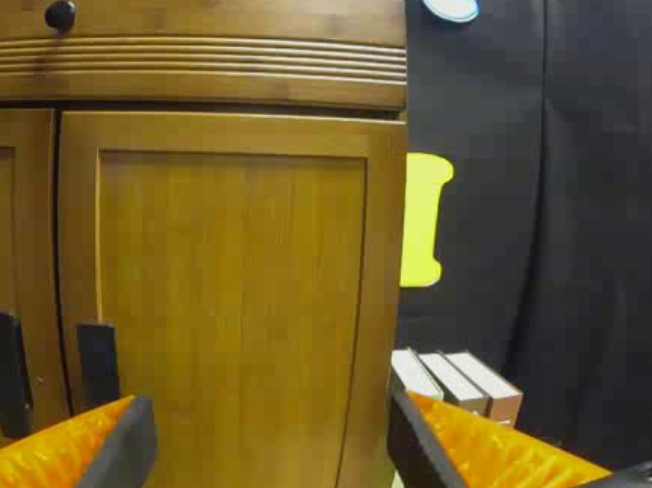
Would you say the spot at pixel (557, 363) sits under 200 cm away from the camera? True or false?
true
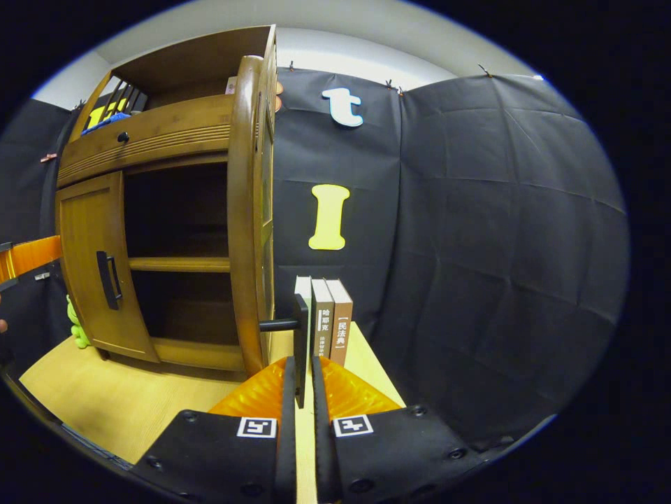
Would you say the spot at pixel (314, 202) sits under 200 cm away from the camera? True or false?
true
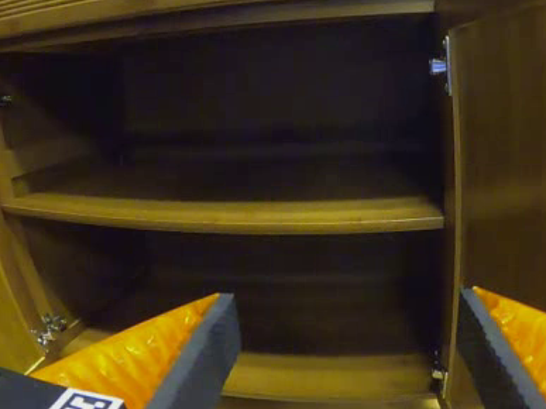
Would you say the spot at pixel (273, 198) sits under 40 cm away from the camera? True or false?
false
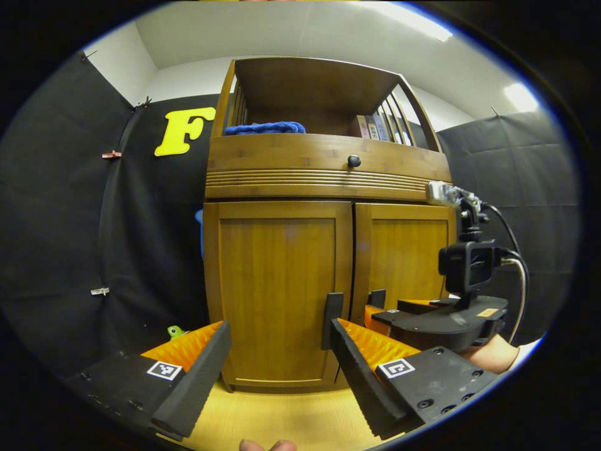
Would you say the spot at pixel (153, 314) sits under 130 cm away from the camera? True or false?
true
